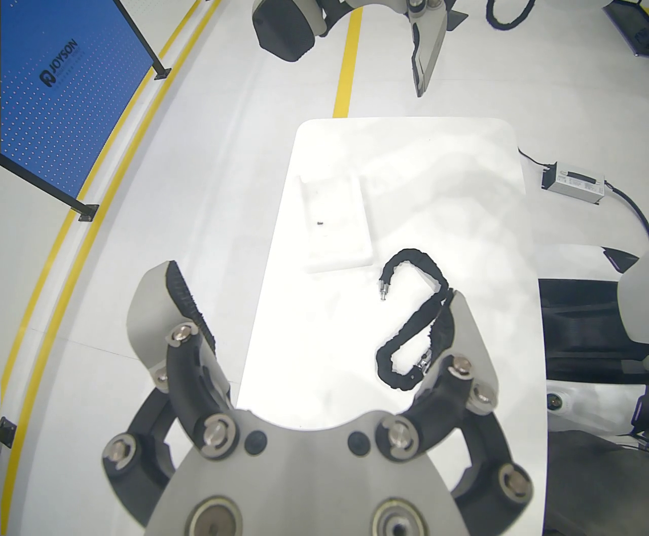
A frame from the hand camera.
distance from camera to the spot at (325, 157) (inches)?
26.7 inches
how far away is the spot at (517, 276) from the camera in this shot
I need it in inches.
19.5 inches
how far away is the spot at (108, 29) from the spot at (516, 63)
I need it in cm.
295.1 centimeters
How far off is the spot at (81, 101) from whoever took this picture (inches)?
60.1 inches
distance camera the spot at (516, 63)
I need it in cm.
148.9 centimeters
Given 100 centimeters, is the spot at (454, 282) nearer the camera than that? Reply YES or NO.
YES
